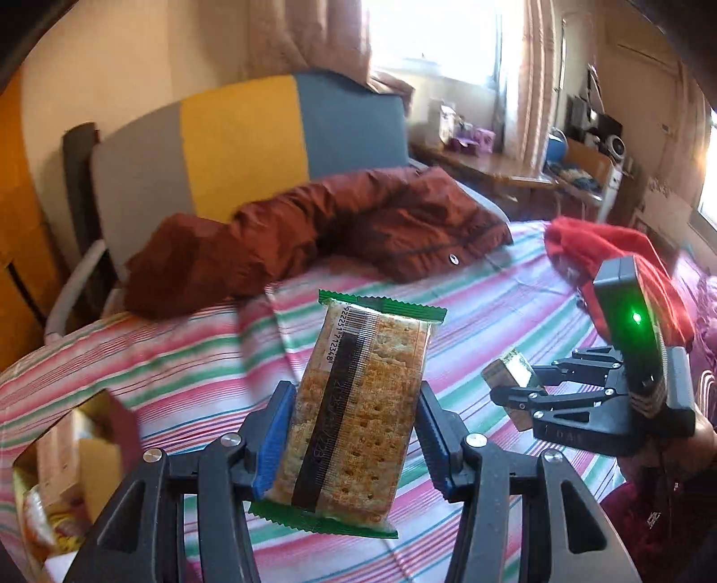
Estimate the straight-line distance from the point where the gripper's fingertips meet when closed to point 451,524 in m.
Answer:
0.16

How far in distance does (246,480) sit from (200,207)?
2.888ft

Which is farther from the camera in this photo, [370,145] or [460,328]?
[370,145]

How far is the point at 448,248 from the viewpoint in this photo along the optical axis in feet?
1.33

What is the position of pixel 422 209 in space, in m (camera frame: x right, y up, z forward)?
(0.109, 0.162, 0.399)

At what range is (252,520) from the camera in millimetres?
170

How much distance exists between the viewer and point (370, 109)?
0.74 meters

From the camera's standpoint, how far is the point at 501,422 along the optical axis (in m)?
0.23

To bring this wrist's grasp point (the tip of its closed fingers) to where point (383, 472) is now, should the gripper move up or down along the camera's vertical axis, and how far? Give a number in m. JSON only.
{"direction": "down", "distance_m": 0.026}

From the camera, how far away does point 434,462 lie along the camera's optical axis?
7.6 centimetres

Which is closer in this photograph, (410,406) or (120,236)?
(410,406)

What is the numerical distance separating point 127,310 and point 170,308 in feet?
0.45

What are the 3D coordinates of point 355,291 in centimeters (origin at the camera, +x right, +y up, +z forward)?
(0.4, 2.9, 37.1)

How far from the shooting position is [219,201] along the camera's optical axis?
73.6 centimetres

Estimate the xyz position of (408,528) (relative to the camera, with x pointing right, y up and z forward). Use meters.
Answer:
(0.045, -0.171, 0.166)

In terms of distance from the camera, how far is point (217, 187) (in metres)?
0.71

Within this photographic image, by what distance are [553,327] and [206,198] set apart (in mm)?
920

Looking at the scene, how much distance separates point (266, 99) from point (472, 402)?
3.024 ft

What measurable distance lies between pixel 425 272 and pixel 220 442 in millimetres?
363

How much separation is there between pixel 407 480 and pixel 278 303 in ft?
0.85

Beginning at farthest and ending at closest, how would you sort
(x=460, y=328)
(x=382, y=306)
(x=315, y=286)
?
(x=315, y=286), (x=460, y=328), (x=382, y=306)

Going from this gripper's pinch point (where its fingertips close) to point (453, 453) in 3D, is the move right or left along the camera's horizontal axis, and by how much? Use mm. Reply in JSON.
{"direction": "right", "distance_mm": 29}

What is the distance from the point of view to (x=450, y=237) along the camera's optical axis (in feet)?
1.37

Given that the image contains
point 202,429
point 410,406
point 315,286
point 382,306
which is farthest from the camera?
point 315,286

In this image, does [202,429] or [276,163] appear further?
[276,163]

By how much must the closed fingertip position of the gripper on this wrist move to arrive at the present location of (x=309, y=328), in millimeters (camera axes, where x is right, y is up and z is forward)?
(-49, 16, 191)

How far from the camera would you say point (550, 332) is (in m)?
0.32
